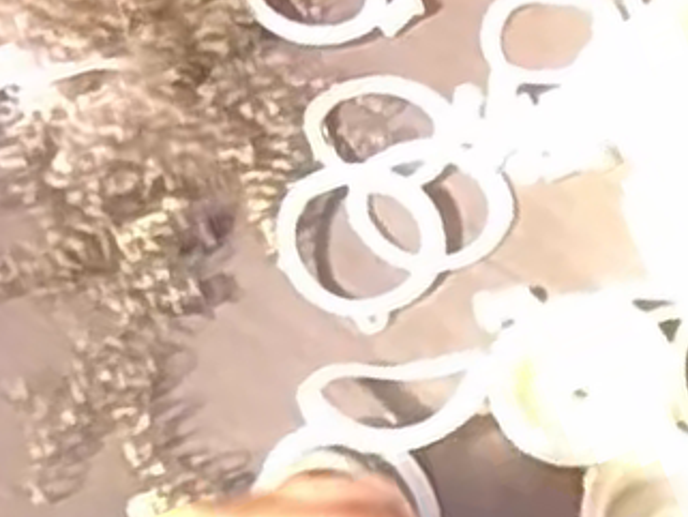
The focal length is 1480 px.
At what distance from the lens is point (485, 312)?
0.466m

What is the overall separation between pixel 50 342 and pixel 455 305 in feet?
0.403

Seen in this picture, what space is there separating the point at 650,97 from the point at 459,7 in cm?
8.1

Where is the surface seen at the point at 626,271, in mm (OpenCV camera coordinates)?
(93, 4, 482)

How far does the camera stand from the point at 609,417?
0.435m

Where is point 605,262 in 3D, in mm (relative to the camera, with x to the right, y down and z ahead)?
(86, 1, 483)

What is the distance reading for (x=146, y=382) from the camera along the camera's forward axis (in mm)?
453

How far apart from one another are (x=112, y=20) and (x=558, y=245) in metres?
0.169

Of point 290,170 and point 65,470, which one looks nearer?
point 65,470

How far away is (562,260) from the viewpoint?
483mm

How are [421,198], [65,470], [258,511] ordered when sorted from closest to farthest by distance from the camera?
[258,511] < [65,470] < [421,198]

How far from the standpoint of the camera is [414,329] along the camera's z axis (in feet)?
1.534

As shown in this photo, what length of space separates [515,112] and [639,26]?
62 mm

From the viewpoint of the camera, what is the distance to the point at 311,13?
0.544 meters

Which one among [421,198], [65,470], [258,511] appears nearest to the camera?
[258,511]

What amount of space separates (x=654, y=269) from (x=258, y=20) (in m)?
0.166

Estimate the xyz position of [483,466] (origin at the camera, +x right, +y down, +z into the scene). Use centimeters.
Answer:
(4.1, 6.1, 43.3)

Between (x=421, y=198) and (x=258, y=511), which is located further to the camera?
(x=421, y=198)

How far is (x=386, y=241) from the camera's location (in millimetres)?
485

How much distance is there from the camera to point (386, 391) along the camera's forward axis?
1.487 feet

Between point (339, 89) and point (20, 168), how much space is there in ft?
0.359

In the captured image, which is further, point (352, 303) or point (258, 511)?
point (352, 303)

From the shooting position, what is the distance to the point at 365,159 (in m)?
0.501
